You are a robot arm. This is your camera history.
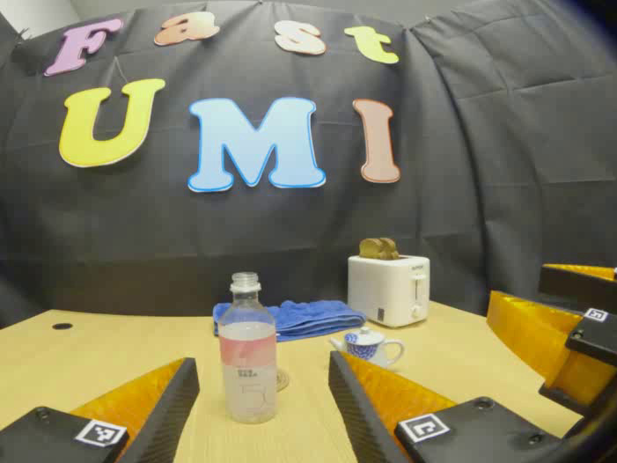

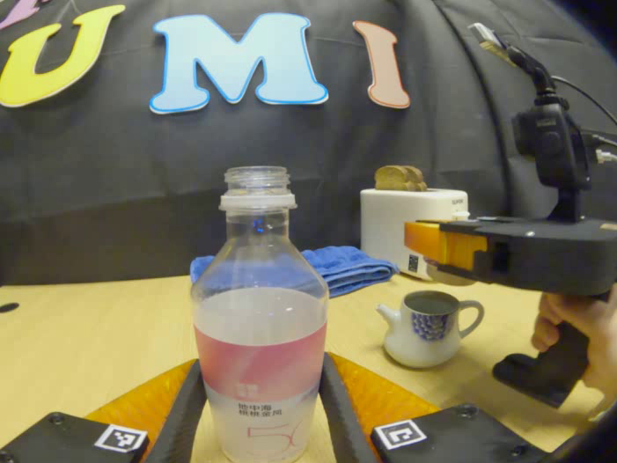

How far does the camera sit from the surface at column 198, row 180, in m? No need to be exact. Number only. 0.50
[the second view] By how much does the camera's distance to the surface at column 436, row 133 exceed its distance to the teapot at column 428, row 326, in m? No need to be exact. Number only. 0.40
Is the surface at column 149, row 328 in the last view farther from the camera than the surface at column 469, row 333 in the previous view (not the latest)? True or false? False
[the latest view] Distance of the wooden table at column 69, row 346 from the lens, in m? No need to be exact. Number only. 0.24
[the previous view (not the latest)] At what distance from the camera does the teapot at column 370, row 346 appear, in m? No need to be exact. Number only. 0.37
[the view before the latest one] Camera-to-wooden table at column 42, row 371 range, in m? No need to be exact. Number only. 0.25
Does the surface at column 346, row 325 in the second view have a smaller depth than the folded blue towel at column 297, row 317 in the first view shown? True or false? True
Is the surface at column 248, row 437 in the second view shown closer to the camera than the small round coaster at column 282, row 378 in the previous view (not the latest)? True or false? True
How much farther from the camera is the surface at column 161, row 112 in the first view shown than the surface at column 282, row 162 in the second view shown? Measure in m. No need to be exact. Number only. 0.14
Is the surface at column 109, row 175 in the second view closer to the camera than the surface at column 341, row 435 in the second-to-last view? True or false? False
